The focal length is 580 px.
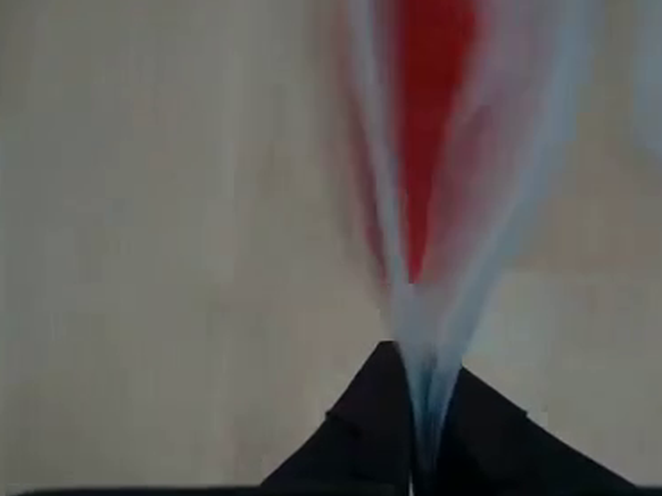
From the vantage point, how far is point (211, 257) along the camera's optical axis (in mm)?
305

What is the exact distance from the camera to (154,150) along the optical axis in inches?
11.95

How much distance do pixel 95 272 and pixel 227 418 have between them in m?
0.11

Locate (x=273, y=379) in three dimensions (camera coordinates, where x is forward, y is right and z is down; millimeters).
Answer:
(307, -30, 70)

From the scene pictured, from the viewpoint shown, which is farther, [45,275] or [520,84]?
[45,275]

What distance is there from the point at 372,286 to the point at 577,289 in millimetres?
102

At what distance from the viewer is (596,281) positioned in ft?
0.92

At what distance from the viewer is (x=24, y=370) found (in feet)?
1.07

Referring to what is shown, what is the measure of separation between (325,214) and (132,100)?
4.53 inches

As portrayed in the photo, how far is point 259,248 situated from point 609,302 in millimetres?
178

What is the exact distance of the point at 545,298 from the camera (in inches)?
11.22

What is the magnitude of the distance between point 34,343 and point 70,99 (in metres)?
0.13

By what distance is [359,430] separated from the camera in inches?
2.70

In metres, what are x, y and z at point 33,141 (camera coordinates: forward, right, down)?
(0.312, -0.157, -0.056)

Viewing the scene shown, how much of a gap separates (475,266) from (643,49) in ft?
0.42

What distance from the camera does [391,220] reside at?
0.29 meters

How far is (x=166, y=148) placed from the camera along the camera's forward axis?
0.993ft

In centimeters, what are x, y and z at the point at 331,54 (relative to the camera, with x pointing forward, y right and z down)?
(28.7, 0.0, -9.4)

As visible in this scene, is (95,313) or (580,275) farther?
(95,313)

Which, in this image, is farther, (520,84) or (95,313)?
(95,313)

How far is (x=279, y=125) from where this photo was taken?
0.29 m
